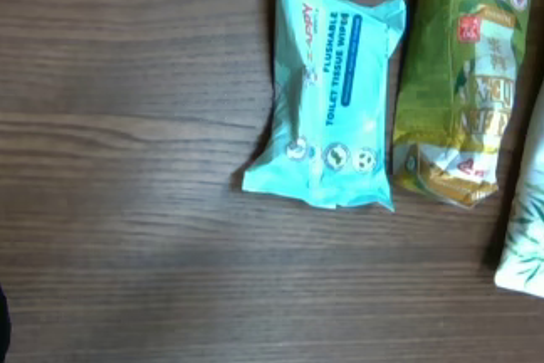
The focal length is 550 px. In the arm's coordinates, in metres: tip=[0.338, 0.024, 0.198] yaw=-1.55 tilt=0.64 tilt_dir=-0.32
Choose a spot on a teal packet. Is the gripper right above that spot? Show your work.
Teal packet: pixel (321, 163)
Spot straight below the gripper: (188, 232)
Offset right in the picture: about 0.065 m
Offset up in the picture: about 0.037 m
Picture right, in the arm's axes = (cos(yaw), sin(yaw)) = (cos(-1.55), sin(-1.55)) = (0.021, -1.000)
Picture up, in the arm's axes = (-sin(yaw), cos(yaw)) = (1.000, 0.021)
Move = offset right * picture right + offset up * picture up = 0.065 * (0.021, -1.000) + 0.037 * (1.000, 0.021) = (0.038, -0.064) m
Goal = tip + move = (0.338, 0.024) + (0.038, -0.064) = (0.376, -0.040) m
Length of the move = sqrt(0.038^2 + (-0.064)^2) = 0.074 m
Lined up (within 0.02 m)? 0.074 >= 0.02, so no
